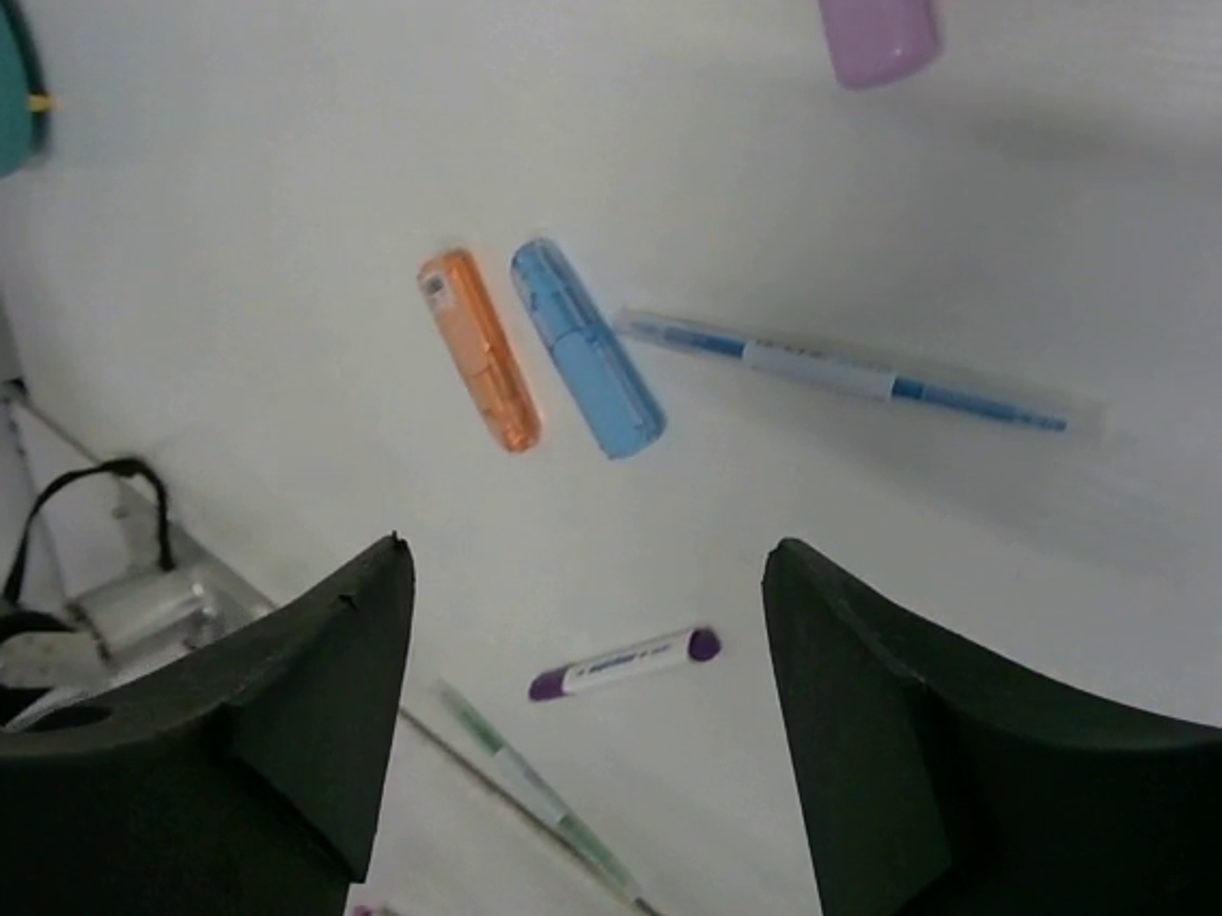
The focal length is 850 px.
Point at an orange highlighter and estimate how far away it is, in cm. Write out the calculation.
Pixel: (483, 352)
Opposite edges: (440, 255), (525, 451)
Span in pixels = √((525 − 440)² + (451 − 255)²) = 214 px
Real span ≈ 8.5 cm
Distance = focal length × real span / span in pixels = 850 × 8.5 / 214 = 33.8 cm
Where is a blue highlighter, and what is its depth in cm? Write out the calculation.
Pixel: (589, 348)
Opposite edges: (528, 244), (642, 450)
Span in pixels = √((642 − 528)² + (450 − 244)²) = 235 px
Real span ≈ 8.4 cm
Distance = focal length × real span / span in pixels = 850 × 8.4 / 235 = 30.4 cm
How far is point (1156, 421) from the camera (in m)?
0.20
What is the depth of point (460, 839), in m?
0.52
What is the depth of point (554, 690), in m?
0.40
